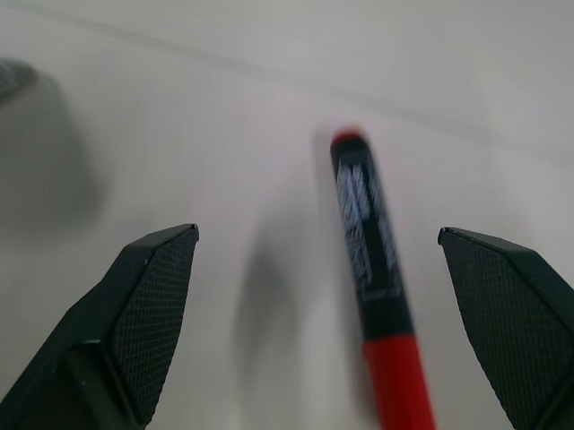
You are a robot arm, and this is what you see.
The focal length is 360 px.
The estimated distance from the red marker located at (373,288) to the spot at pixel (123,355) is 4 inches.
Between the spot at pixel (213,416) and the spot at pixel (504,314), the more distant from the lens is the spot at pixel (213,416).
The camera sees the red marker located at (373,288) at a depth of 5 inches.
